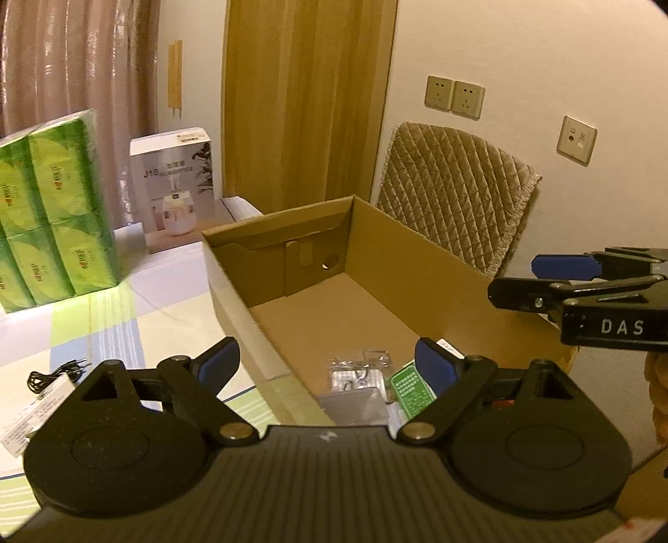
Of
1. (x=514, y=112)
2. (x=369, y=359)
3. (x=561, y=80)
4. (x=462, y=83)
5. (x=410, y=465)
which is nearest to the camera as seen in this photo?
(x=410, y=465)

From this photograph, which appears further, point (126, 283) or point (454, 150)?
point (454, 150)

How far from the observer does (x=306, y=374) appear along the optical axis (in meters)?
0.328

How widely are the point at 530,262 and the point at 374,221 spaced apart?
521mm

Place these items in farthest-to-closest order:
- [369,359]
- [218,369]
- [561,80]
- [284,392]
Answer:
[561,80] > [369,359] > [284,392] > [218,369]

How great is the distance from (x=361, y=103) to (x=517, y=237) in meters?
0.546

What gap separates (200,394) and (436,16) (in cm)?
93.2

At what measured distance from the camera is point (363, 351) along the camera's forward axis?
0.355 metres

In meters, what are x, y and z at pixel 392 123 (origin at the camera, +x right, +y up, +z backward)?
(0.192, 0.426, -0.848)

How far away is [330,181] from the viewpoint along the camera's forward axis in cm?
86.7

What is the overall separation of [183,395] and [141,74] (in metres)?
1.425

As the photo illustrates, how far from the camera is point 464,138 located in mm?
651

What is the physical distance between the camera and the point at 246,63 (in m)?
0.531

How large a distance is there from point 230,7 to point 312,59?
0.805 feet

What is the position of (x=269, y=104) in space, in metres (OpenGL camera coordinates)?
(-0.132, 0.358, -0.619)

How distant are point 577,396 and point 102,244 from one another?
0.498m

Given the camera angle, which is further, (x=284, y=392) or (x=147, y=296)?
(x=147, y=296)

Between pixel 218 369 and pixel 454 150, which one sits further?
pixel 454 150

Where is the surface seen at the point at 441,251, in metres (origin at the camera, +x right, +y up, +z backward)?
(0.121, 0.016, -0.319)

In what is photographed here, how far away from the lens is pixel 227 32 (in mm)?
465

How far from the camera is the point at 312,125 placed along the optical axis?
28.55 inches

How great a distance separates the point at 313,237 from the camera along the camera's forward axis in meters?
0.401

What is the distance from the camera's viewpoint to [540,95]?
49.7 centimetres
